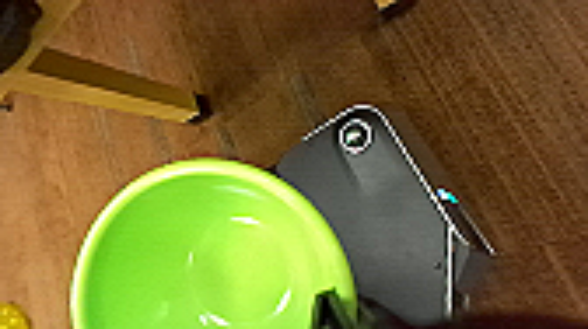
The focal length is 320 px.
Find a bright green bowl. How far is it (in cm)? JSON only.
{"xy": [211, 253], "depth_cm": 16.7}
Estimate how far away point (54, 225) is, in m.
1.642
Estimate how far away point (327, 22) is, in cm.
86.5
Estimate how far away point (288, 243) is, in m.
0.165
